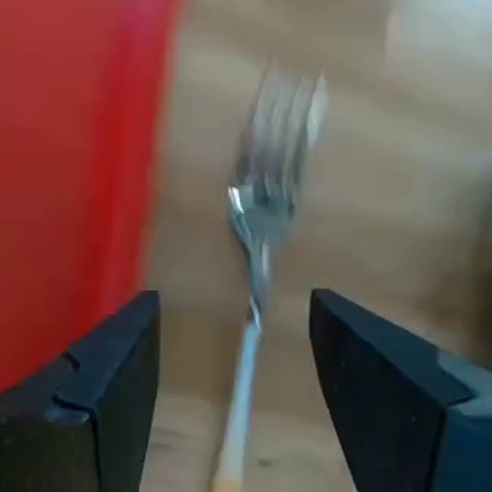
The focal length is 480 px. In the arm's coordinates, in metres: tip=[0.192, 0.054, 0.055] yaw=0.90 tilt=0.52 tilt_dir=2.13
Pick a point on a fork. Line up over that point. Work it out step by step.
Fork: at (263, 212)
Spot straight below the gripper: (184, 300)
Offset right in the image ≈ 0.033 m
Offset up in the image ≈ 0.035 m
Image right, in the arm's axes = (cos(yaw), sin(yaw)) = (cos(0.90), sin(0.90)) = (0.622, 0.783)
Image up, in the arm's axes = (-sin(yaw), cos(yaw)) = (-0.783, 0.622)
Move = offset right × image right + offset up × image up = 0.033 × (0.622, 0.783) + 0.035 × (-0.783, 0.622) = (-0.007, 0.048) m
Goal = tip + move = (0.192, 0.054) + (-0.007, 0.048) = (0.185, 0.102) m
Length of the move = √((-0.007)² + 0.048²) = 0.049 m
Lined up before moving (within 0.02 m)? 0.049 ≥ 0.02, so no
